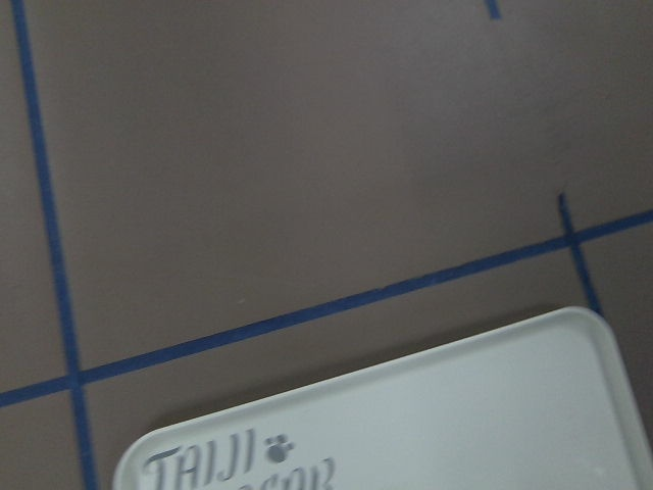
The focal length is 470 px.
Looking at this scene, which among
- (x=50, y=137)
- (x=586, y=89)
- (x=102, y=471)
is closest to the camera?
(x=102, y=471)

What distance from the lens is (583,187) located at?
1.333 ft

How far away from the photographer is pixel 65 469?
1.097ft

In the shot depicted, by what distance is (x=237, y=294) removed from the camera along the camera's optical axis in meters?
0.367

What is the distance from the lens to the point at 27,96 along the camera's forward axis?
1.261ft

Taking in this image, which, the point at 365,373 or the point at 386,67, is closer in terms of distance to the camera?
the point at 365,373

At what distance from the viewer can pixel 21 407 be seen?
34.0 centimetres

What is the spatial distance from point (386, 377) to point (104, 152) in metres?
0.284

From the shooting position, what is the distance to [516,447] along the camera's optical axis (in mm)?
360

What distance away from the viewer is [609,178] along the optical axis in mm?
410

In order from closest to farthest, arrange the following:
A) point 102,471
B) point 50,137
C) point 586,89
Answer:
point 102,471 → point 50,137 → point 586,89

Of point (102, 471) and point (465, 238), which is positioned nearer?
point (102, 471)

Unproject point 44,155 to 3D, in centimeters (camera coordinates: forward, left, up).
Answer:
(37.6, 22.5, 7.3)

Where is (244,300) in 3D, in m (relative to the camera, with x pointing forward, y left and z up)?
(0.367, 0.064, -0.041)

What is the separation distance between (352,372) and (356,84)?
0.240m

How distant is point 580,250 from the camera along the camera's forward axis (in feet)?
1.298

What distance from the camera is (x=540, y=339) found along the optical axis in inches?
14.79

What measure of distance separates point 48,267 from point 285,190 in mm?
190

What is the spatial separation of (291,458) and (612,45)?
1.493 feet

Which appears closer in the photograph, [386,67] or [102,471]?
[102,471]

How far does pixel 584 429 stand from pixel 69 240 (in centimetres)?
42.3

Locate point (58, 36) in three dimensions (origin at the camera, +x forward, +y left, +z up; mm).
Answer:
(396, 225, 177)

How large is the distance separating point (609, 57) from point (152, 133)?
0.411 metres
